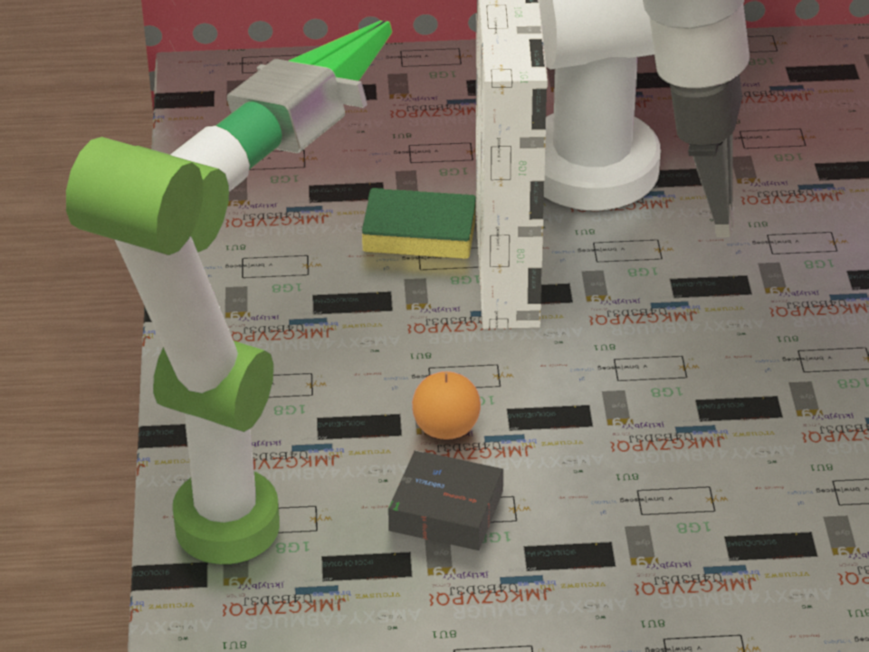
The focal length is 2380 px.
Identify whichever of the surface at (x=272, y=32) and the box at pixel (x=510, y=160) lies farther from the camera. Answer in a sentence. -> As for the surface at (x=272, y=32) and the box at pixel (x=510, y=160), the farther away is the surface at (x=272, y=32).
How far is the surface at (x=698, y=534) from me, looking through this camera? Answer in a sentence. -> By my estimate, the surface at (x=698, y=534) is 2.0 m from the camera.
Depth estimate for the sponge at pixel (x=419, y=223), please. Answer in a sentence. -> Looking through the camera, the sponge at pixel (x=419, y=223) is about 2.3 m away.
